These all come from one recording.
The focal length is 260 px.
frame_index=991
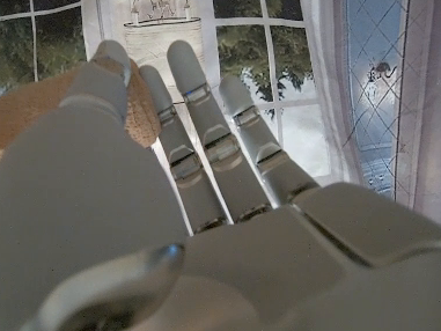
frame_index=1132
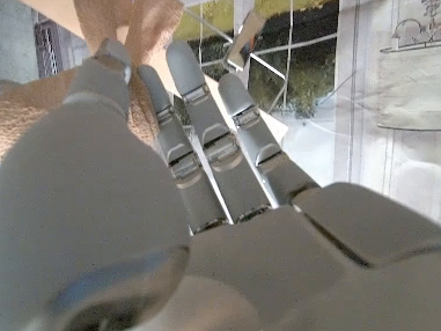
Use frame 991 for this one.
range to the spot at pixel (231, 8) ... 400 mm
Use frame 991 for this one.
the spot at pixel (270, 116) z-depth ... 420 mm
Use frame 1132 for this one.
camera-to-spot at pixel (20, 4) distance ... 801 mm
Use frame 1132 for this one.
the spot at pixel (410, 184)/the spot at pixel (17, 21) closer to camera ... the spot at pixel (410, 184)
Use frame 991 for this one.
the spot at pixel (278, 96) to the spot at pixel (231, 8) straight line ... 143 mm
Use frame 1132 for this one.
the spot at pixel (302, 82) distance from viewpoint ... 465 mm
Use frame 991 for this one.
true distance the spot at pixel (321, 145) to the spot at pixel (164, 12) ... 312 mm
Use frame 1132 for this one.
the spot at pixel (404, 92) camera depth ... 416 mm
